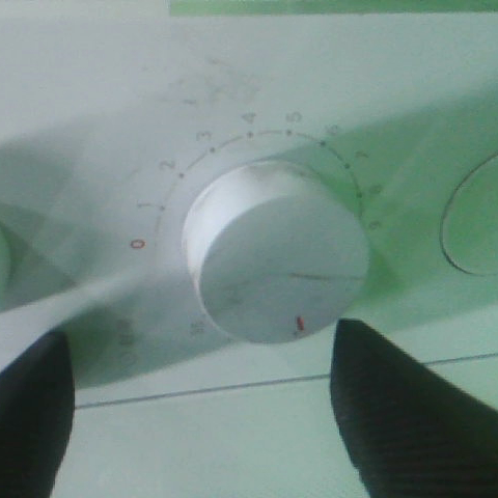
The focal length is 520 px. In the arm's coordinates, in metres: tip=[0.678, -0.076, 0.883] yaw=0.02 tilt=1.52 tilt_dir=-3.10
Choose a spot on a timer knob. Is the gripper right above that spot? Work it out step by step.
Timer knob: pixel (276, 254)
Where the gripper would land: (189, 365)
Error right in the picture ≈ 0.009 m
Error up in the picture ≈ 0.032 m
Picture right, in the arm's axes = (cos(yaw), sin(yaw)) = (cos(0.02), sin(0.02)) = (1.000, 0.020)
Picture up, in the arm's axes = (-sin(yaw), cos(yaw)) = (-0.020, 1.000)
Move = error right × picture right + error up × picture up = 0.009 × (1.000, 0.020) + 0.032 × (-0.020, 1.000) = (0.008, 0.032) m
Target = tip + move = (0.678, -0.076) + (0.008, 0.032) = (0.686, -0.044) m
Distance to move = √(0.008² + 0.032²) = 0.033 m
Lined up (within 0.02 m)? 0.033 ≥ 0.02, so no
